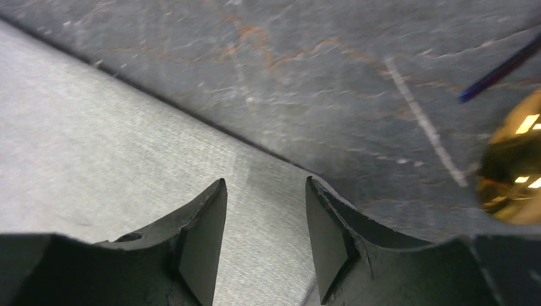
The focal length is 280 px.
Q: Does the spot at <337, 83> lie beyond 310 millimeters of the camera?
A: No.
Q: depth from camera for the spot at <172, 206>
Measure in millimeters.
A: The camera sees the spot at <172, 206> at a depth of 198 millimeters.
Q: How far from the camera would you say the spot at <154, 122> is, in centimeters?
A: The spot at <154, 122> sits 19.6 centimeters from the camera.
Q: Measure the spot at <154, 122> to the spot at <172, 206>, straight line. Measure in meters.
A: The distance from the spot at <154, 122> to the spot at <172, 206> is 0.061 meters.
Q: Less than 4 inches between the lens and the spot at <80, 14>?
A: No.
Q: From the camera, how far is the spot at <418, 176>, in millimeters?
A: The spot at <418, 176> lies at roughly 133 millimeters from the camera.
